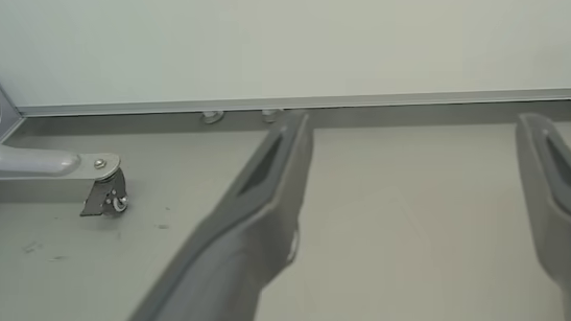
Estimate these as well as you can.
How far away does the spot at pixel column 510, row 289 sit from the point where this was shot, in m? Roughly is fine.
Around 0.56 m.
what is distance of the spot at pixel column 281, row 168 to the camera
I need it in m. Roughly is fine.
Around 0.09 m.
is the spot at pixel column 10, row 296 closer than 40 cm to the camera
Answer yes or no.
No.
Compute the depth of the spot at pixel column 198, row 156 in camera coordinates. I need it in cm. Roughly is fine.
Around 85 cm.
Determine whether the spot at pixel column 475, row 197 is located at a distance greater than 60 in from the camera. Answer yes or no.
No.
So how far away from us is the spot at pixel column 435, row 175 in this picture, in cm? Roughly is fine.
Around 70 cm.
